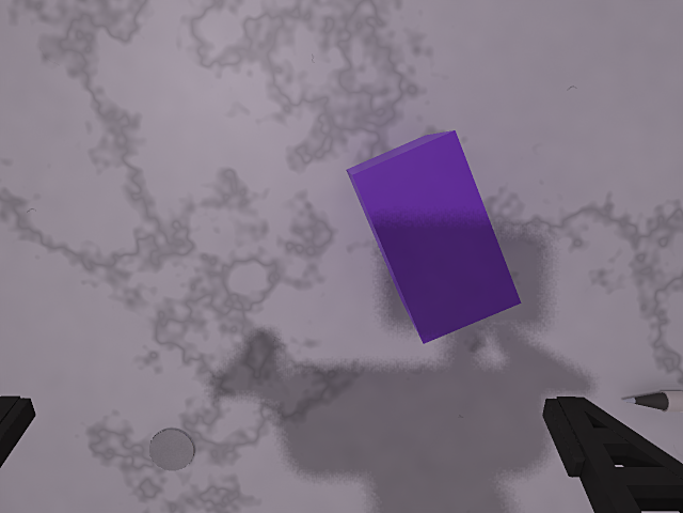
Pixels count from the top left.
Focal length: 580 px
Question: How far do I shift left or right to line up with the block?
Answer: Looks like 42 millimeters right.

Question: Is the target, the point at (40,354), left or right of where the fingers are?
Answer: Should be left.

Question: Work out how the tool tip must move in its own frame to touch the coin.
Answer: 73 millimeters left, 142 millimeters down and 127 millimeters forward in the hand's frame.

